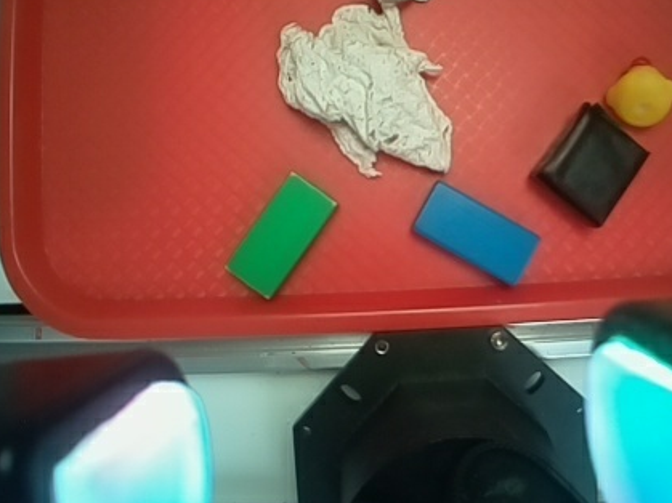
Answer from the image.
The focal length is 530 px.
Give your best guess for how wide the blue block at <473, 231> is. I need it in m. Approx. 0.031 m.
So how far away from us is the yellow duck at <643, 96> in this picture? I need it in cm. Approx. 27.6 cm.
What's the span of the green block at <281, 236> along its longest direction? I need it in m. Approx. 0.062 m.
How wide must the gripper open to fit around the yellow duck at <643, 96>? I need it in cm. Approx. 3.2 cm.
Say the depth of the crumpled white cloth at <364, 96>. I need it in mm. Approx. 273 mm.
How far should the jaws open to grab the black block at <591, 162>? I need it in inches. Approx. 1.7 in.
